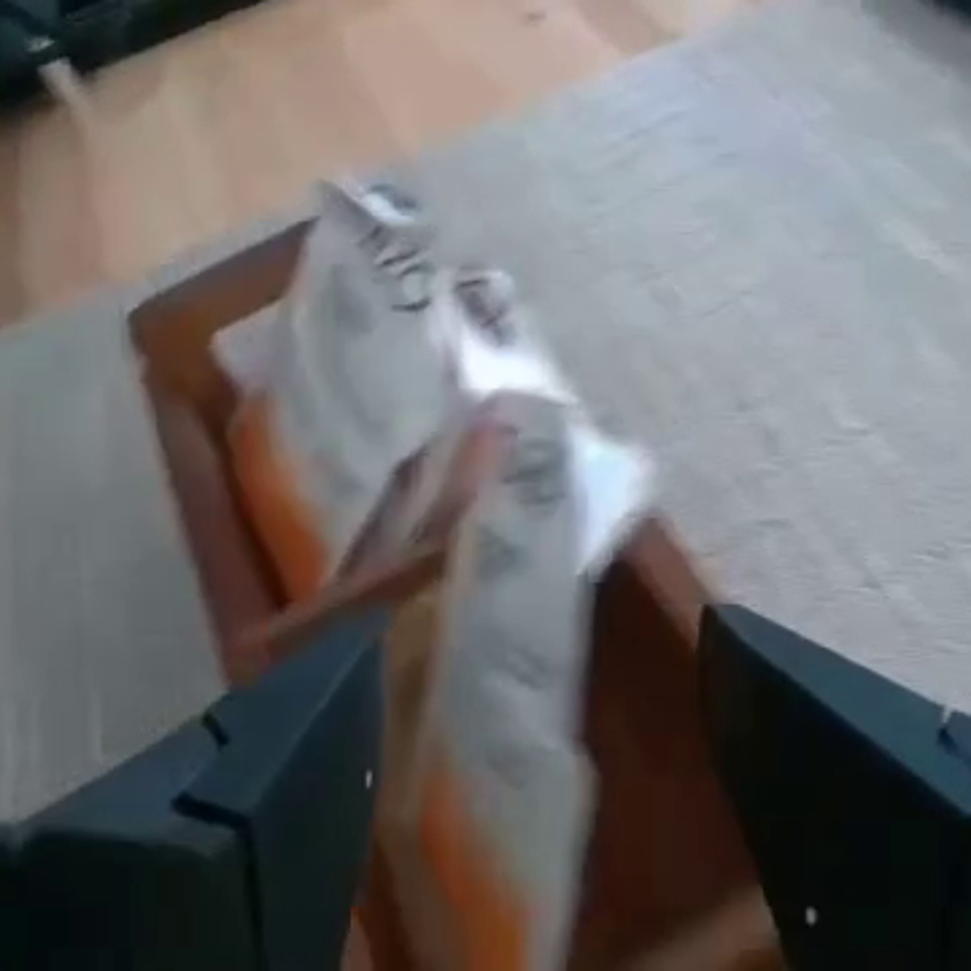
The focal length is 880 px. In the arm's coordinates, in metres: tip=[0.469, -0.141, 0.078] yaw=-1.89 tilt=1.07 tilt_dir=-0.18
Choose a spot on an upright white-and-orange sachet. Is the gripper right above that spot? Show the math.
Upright white-and-orange sachet: at (500, 608)
Where the gripper would land: (627, 817)
Offset right in the picture ≈ -0.011 m
Offset up in the picture ≈ 0.014 m
Picture right, in the arm's axes = (cos(yaw), sin(yaw)) = (cos(-1.89), sin(-1.89)) = (-0.314, -0.949)
Picture up, in the arm's axes = (-sin(yaw), cos(yaw)) = (0.949, -0.314)
Move = offset right × picture right + offset up × picture up = -0.011 × (-0.314, -0.949) + 0.014 × (0.949, -0.314) = (0.017, 0.006) m
Target = tip + move = (0.469, -0.141) + (0.017, 0.006) = (0.486, -0.135) m
Length of the move = √(0.017² + 0.006²) = 0.018 m
Lined up (within 0.02 m)? 0.018 < 0.02, so yes
